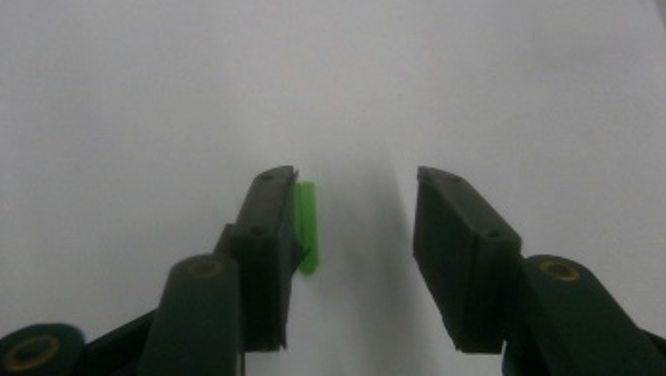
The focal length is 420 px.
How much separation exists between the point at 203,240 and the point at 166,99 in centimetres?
4.3

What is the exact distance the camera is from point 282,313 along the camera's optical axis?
0.077m

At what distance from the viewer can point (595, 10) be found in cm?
13.0

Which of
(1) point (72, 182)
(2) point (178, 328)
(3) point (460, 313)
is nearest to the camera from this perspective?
(2) point (178, 328)

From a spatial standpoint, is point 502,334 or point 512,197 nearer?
point 502,334

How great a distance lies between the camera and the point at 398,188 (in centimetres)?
12.3

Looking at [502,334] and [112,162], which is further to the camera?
[112,162]

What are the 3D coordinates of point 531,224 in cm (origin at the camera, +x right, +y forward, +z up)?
(5.8, 12.4, -1.1)

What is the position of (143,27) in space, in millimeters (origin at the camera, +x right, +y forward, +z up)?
(-57, 123, 49)

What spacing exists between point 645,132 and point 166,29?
0.148 meters

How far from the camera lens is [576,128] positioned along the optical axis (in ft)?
0.417

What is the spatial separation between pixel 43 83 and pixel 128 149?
1.30 inches

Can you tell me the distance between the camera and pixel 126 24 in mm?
122

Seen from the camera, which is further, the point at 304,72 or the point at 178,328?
the point at 304,72

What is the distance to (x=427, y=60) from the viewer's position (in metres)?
0.126

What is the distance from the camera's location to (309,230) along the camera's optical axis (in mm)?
122

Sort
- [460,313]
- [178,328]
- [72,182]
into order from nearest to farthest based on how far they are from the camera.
[178,328], [460,313], [72,182]

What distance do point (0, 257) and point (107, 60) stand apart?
0.065m

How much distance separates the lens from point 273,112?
0.403 ft

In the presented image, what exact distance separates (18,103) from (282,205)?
0.317ft

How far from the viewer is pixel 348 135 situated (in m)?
0.123

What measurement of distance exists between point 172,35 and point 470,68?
90 millimetres

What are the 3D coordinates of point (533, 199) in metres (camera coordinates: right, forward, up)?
(0.059, 0.125, -0.003)
